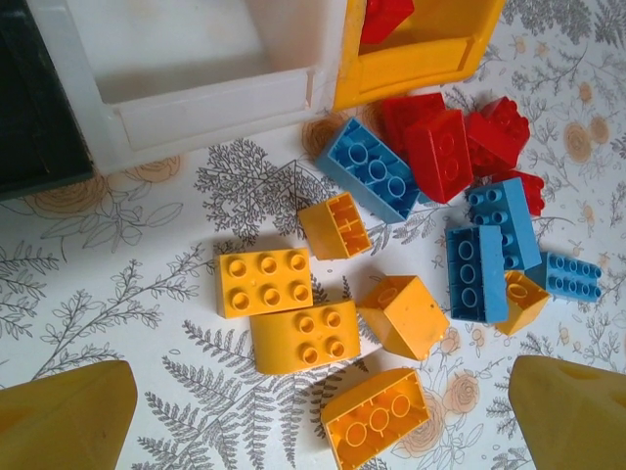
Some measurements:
Find the distance between the spot at pixel 514,298 and the camera. (Unit: mm) around 267 mm
The black bin at 29,98: more than 70 mm from the lens or not? True or false? true
Depth of the orange bricks at 293,313 from the viewer? (Unit: mm) around 201 mm
So how far away from us is the spot at pixel 406,198 in this picture? (Unit: mm) around 240 mm
how far between the orange bricks at 293,313 and the spot at pixel 181,327
(Unit: mm) around 58 mm
Can you tell me which is farther away, the spot at pixel 137,18 or the spot at pixel 427,370? the spot at pixel 427,370
